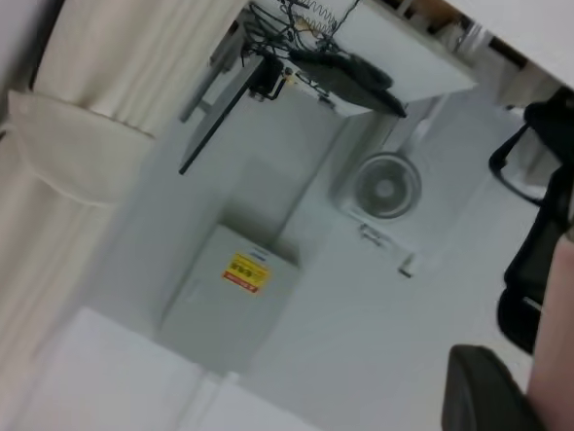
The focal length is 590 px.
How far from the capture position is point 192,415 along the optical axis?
3070 mm

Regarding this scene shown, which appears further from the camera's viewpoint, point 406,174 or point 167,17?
point 406,174

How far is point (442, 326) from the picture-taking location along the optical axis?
304.1cm

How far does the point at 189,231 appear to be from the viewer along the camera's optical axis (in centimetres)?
293.3

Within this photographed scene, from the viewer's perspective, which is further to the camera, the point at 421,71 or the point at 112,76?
the point at 421,71

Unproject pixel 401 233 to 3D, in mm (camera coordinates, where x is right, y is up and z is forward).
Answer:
(550, -85, 2854)

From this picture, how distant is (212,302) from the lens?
2.973 metres

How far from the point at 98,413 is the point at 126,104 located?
2.734m

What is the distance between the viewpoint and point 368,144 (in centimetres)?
282.4

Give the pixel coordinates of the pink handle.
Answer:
(569, 351)

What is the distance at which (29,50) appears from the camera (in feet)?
2.242

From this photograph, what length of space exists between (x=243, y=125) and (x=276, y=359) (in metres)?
1.201

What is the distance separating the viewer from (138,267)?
2.947 meters

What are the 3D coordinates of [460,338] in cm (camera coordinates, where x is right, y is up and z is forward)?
(89.2, -63.2, 305.5)

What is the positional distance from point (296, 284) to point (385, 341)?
1.820ft

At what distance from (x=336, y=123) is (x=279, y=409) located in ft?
4.929

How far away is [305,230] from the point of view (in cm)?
295.4

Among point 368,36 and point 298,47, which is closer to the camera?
point 368,36
